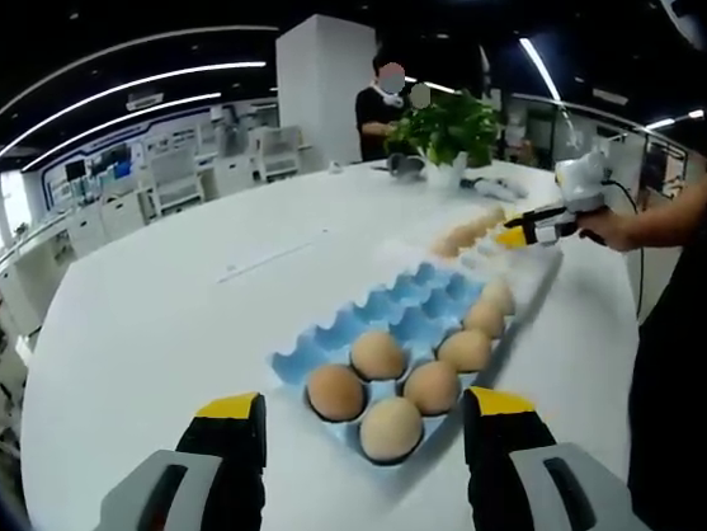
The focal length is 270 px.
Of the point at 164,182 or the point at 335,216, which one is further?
the point at 164,182

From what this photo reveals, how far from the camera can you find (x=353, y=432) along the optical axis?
156 mm

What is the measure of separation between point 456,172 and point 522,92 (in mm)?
6464

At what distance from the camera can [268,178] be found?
8.511 feet

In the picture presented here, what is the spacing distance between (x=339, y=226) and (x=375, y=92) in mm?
1333

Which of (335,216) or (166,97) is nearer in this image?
(335,216)

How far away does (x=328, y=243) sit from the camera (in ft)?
1.620

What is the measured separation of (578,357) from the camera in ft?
0.696

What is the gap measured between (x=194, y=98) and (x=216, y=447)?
687.2cm

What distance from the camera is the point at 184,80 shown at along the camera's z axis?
3.898 meters

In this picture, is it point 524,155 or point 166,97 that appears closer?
point 166,97

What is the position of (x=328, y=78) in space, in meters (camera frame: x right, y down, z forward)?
(-0.315, -2.225, 2.637)

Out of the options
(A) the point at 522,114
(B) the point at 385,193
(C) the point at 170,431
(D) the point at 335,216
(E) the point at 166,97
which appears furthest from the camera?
(A) the point at 522,114

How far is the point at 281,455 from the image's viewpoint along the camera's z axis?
168mm

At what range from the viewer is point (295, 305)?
33.6 centimetres

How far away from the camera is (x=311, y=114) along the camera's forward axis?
9.509 feet

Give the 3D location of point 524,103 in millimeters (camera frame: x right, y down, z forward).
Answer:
(4113, -3946, 4661)

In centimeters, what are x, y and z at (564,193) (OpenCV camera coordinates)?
(29.2, -10.1, 28.0)

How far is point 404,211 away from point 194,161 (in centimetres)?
220.5

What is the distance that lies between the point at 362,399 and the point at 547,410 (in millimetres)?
174

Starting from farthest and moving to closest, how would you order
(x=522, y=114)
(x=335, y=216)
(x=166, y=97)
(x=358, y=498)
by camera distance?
(x=522, y=114) → (x=166, y=97) → (x=335, y=216) → (x=358, y=498)

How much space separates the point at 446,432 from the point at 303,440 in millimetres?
114

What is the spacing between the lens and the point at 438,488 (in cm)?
13.6
